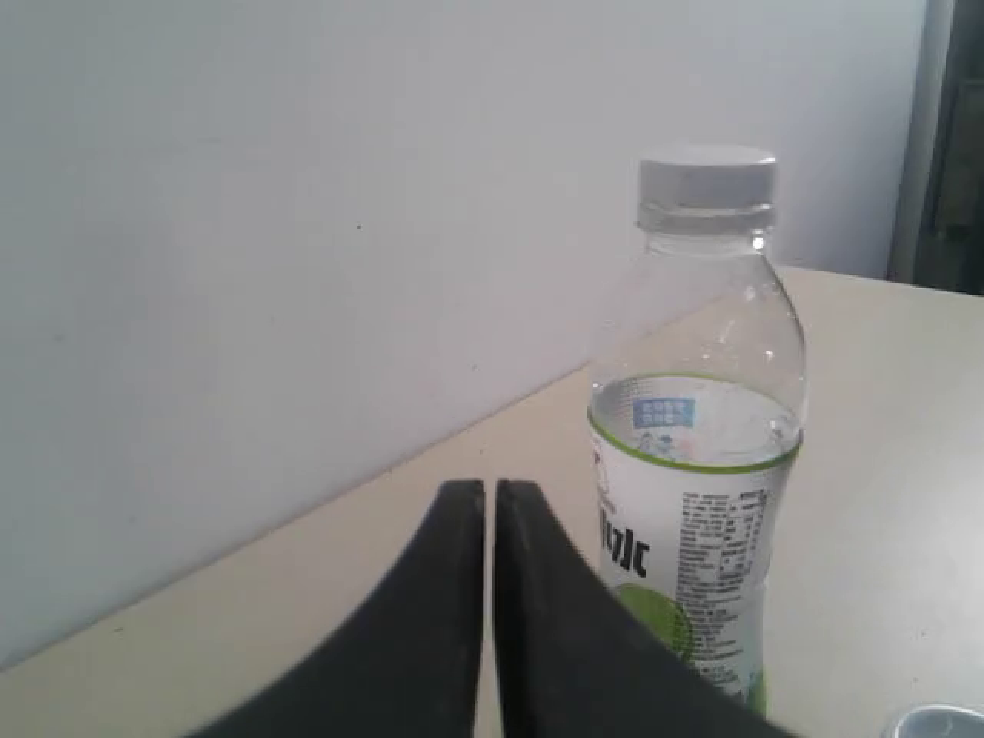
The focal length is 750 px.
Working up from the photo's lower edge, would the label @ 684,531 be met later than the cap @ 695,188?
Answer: No.
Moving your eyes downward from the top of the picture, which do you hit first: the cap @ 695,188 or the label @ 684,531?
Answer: The cap.
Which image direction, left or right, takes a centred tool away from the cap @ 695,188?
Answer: Left.
